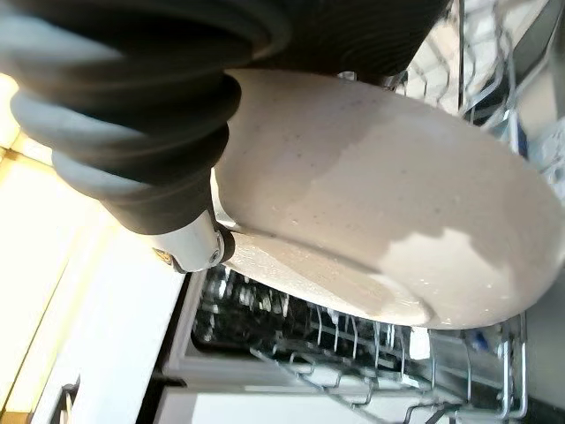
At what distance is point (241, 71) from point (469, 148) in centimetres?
7.1

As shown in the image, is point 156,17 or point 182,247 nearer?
point 156,17

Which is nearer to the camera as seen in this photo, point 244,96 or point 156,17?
point 156,17

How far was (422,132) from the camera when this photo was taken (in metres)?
0.078

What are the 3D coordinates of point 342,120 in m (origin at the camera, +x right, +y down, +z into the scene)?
(0.021, -0.031, 0.082)

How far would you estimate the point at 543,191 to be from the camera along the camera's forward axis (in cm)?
8.5

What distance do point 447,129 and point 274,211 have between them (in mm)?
55

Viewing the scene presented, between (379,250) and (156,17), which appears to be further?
(379,250)

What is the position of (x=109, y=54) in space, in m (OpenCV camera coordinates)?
(-0.023, -0.024, 0.039)

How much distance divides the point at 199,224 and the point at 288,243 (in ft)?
0.102

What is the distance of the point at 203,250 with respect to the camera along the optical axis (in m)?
0.097

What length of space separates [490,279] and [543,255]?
21 mm

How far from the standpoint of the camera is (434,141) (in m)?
0.078

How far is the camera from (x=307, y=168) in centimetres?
8.5

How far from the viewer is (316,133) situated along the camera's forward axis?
84 millimetres

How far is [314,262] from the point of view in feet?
0.354

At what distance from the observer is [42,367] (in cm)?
78.6

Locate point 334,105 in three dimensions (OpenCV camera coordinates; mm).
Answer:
(19, -35, 82)

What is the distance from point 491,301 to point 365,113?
0.261ft

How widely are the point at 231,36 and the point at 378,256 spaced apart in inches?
2.77

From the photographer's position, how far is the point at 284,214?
0.300ft
